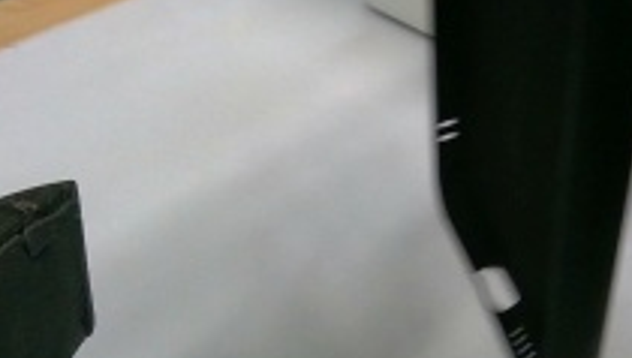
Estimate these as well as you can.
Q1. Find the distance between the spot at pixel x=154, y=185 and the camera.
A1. Estimated at 0.311 meters.

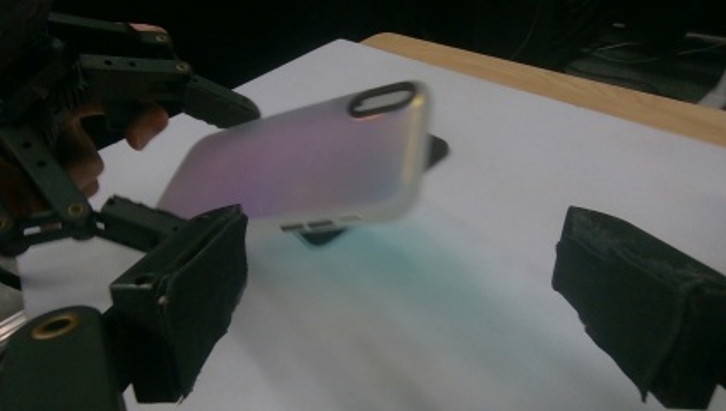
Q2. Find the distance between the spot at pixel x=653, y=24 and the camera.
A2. Estimated at 1.468 meters.

